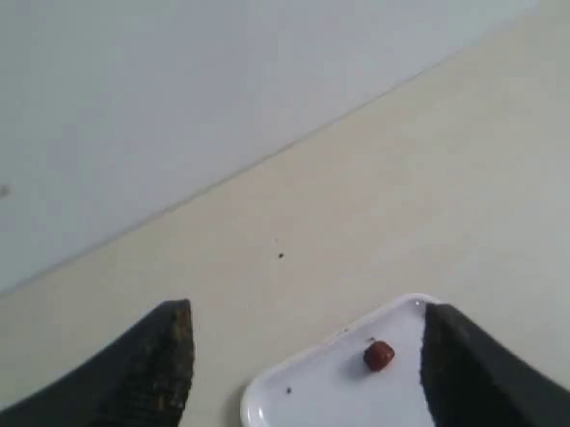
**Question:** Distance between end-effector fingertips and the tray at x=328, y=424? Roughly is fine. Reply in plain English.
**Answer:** It measures 28 centimeters.

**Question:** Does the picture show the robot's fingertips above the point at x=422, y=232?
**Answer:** No.

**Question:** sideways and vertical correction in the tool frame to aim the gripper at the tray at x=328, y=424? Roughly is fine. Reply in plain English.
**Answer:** It's 1 centimeter right and 21 centimeters down in the gripper's frame.

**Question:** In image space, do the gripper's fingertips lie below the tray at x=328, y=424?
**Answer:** No.

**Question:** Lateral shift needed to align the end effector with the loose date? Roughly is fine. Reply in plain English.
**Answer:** About 6 centimeters right.

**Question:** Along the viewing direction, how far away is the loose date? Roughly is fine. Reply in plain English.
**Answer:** Somewhere near 38 centimeters.

